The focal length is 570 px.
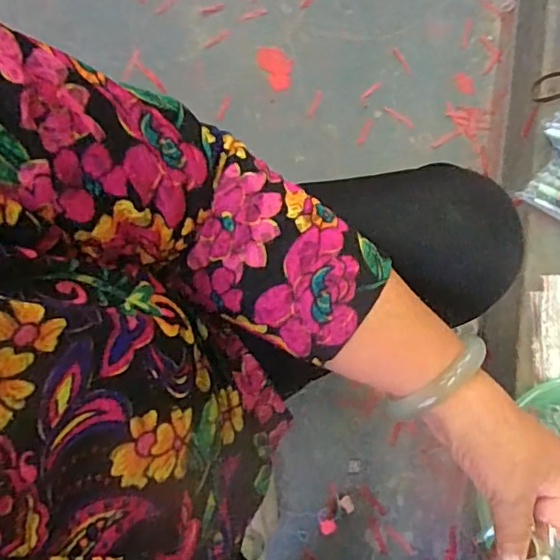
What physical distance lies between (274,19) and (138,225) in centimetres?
81.8

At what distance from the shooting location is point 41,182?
0.244 meters

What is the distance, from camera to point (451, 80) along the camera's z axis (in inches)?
36.29

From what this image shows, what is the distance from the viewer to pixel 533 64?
734 millimetres

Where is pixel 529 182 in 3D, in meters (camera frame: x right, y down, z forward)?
(0.302, -0.119, 0.646)

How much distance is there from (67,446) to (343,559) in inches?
25.42

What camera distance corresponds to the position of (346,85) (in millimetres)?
944

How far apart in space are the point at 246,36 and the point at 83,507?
89.2 centimetres

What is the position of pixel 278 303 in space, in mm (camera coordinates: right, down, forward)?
(2, 13, 354)

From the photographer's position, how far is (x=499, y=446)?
333mm

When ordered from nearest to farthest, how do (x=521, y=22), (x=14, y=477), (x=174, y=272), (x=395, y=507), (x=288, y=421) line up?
(x=14, y=477), (x=174, y=272), (x=288, y=421), (x=395, y=507), (x=521, y=22)

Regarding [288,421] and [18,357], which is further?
[288,421]

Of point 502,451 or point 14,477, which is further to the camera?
point 502,451

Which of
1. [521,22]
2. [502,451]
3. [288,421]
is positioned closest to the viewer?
[502,451]

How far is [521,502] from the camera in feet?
1.088

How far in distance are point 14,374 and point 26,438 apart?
2.5 cm

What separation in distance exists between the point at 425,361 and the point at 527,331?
1.175 ft

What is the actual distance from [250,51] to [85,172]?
31.08 inches

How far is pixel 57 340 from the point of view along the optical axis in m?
0.248

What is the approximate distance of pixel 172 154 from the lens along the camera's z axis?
0.313 meters

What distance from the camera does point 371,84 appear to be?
0.938 meters

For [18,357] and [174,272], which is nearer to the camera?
[18,357]

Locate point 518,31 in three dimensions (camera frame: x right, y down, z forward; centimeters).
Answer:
(40.5, -42.3, 89.3)
